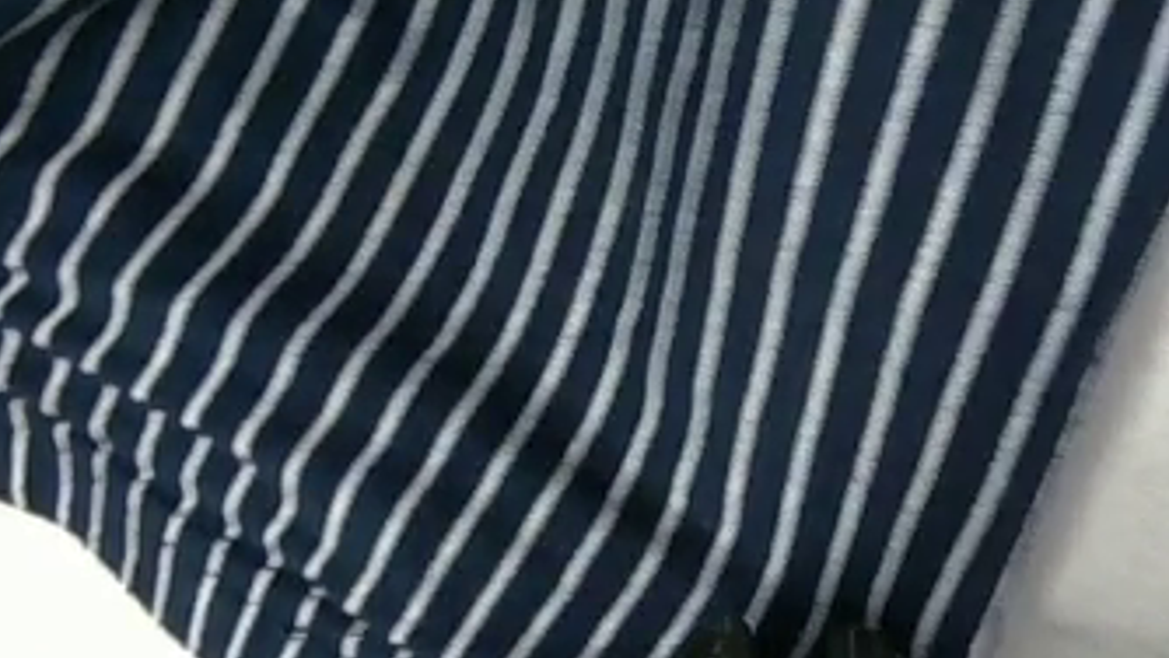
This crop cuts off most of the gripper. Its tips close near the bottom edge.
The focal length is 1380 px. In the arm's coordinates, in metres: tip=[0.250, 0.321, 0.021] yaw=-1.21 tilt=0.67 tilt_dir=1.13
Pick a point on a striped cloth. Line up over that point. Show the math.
Striped cloth: at (505, 138)
Where the gripper would land: (792, 605)
Gap right in the image: about -0.039 m
Gap up in the image: about 0.048 m
Image right, in the arm's axes = (cos(yaw), sin(yaw)) = (cos(-1.21), sin(-1.21)) = (0.353, -0.936)
Image up, in the arm's axes = (-sin(yaw), cos(yaw)) = (0.936, 0.353)
Move = gap right * image right + gap up * image up = -0.039 * (0.353, -0.936) + 0.048 * (0.936, 0.353) = (0.031, 0.053) m
New position = tip + move = (0.250, 0.321) + (0.031, 0.053) = (0.281, 0.374) m
Length of the move = sqrt(0.031^2 + 0.053^2) = 0.061 m
Lined up already (within 0.02 m)? 0.061 >= 0.02, so no
